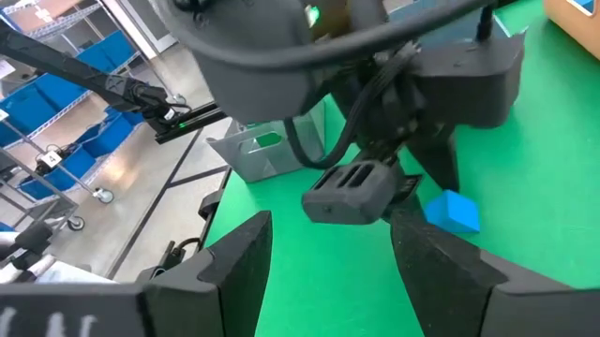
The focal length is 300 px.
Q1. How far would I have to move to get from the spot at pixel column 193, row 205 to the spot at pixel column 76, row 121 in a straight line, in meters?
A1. 2.236 m

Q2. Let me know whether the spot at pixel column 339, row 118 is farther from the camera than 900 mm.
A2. no

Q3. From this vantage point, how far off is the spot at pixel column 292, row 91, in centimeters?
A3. 12.8 cm

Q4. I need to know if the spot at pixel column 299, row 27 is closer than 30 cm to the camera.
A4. yes

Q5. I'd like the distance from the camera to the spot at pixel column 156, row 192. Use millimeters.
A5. 2440 mm

